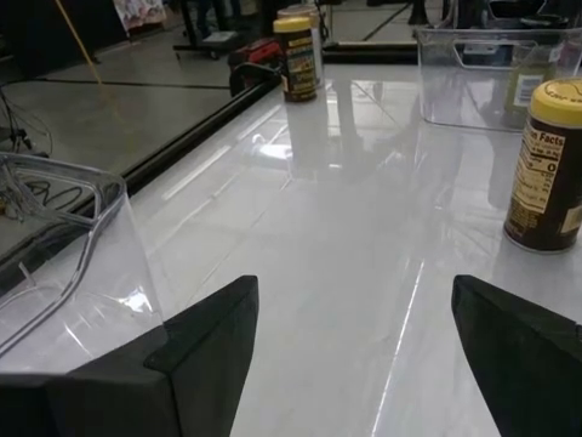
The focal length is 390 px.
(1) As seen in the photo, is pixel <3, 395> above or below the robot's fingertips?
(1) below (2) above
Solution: (1)
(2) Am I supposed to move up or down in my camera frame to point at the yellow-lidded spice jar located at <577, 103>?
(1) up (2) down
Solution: (1)
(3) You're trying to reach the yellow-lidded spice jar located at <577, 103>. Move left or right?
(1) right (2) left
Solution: (1)
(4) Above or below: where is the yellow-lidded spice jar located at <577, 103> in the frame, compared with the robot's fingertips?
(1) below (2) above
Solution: (2)
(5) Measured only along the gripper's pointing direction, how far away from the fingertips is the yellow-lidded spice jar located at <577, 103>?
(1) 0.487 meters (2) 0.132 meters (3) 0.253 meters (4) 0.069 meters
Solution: (2)
